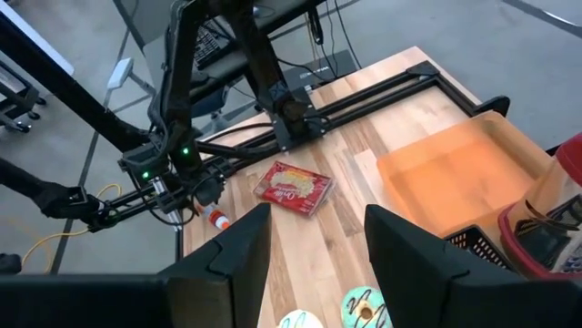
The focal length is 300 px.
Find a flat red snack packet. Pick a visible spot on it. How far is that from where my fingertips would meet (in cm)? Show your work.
Where the fingertips would meet: pixel (320, 216), depth ≈ 10.9 cm
Flat red snack packet: pixel (293, 188), depth ≈ 68.4 cm
Forward = object depth - fingertip depth = 68.4 - 10.9 = 57.5 cm
Right of the fingertips ≈ -0.7 cm
Down from the fingertips ≈ 3.3 cm
Distance = sqrt(forward^2 + right^2 + down^2) = sqrt(57.5^2 + (-0.7)^2 + 3.3^2) = 57.6 cm
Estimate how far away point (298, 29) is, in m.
2.913
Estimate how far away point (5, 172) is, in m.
0.642
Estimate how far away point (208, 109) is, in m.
1.728
